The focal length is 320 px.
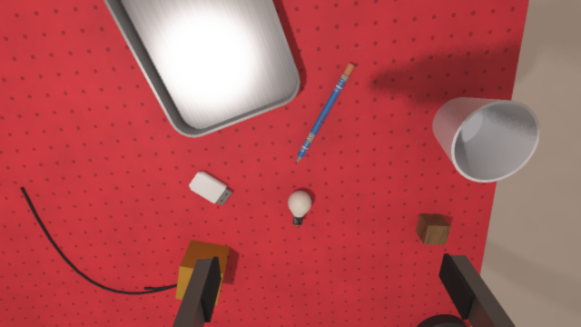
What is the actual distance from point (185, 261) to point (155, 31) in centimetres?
27.9

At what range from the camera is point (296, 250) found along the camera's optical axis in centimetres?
47.3

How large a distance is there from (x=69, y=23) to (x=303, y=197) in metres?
0.326

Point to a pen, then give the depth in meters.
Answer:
(325, 111), 0.384 meters

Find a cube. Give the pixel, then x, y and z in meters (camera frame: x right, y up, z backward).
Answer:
[432,229], at (0.187, -0.087, -0.427)

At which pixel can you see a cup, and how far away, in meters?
(487, 136), 0.388 meters

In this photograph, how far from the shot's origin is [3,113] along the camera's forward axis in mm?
386

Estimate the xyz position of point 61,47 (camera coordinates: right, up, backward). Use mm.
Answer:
(-253, 128, -358)

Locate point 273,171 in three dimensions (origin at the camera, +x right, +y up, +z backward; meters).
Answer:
(-0.022, -0.010, -0.422)

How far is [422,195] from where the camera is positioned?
44.1 cm

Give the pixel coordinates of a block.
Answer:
(190, 260)

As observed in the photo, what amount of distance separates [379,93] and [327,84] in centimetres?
6.3

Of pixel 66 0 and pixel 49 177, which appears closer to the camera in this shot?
pixel 66 0

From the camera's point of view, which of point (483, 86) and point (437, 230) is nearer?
point (483, 86)

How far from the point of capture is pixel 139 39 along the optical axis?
1.160 ft

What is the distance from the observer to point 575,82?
3.595 ft

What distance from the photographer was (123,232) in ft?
1.492

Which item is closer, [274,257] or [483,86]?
[483,86]

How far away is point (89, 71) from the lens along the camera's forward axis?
0.369 m

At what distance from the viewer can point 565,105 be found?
112.7 cm

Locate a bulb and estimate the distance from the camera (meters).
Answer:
(299, 205), 0.409 meters

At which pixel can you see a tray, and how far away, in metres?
(210, 58), 0.363 metres

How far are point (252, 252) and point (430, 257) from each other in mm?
264
